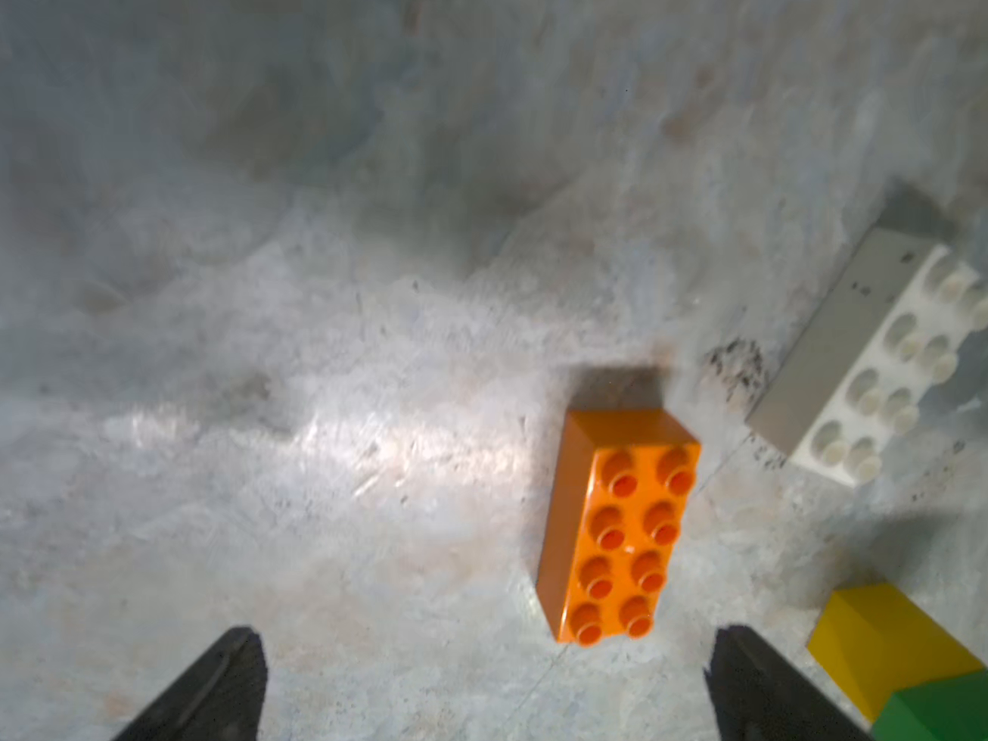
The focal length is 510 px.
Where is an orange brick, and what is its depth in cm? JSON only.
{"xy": [629, 455], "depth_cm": 13.0}
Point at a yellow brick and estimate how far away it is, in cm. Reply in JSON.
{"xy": [882, 647], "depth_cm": 18.7}
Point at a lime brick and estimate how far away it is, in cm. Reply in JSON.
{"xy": [983, 730], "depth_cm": 16.3}
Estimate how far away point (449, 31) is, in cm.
10.1
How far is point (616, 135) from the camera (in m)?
0.117
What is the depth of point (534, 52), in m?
0.106
